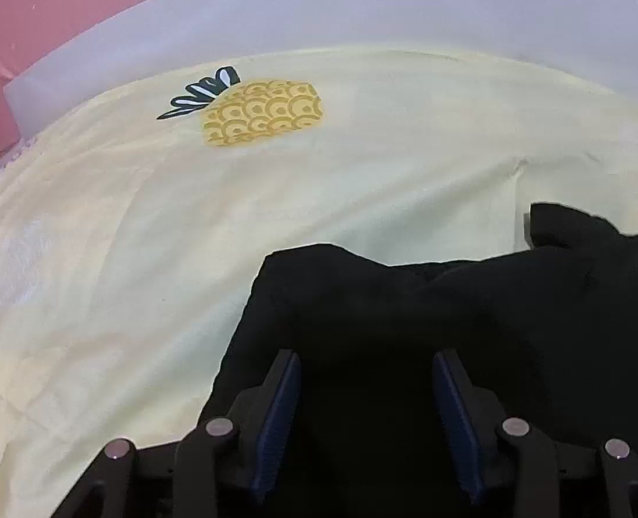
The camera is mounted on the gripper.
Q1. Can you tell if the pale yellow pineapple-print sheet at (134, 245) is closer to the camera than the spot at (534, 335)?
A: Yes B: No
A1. B: No

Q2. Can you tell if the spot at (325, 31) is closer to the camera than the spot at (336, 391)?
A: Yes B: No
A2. B: No

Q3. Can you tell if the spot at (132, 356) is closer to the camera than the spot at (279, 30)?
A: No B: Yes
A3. B: Yes

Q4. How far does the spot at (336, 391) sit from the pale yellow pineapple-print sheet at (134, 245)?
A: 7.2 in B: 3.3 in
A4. A: 7.2 in

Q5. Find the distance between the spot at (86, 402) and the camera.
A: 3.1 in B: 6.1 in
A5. B: 6.1 in

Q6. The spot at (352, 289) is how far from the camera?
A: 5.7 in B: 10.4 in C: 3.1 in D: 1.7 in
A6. A: 5.7 in

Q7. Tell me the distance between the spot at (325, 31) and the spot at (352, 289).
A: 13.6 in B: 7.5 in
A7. A: 13.6 in

